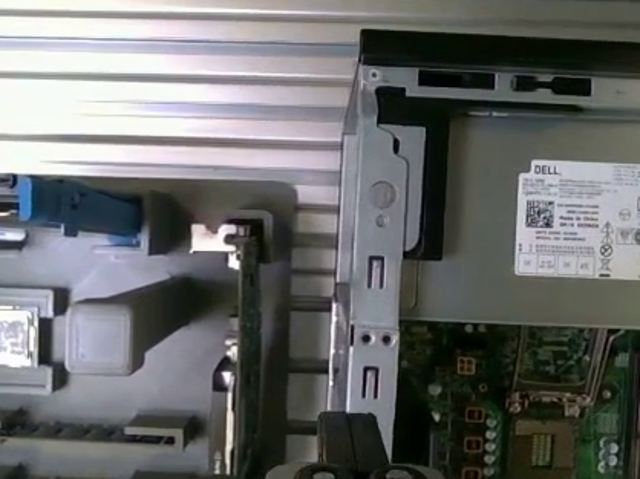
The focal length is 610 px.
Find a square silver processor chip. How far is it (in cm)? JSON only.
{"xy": [6, 329], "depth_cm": 36.6}
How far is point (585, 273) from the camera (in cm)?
22.1
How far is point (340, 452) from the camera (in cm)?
13.6
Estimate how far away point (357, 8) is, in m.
0.375
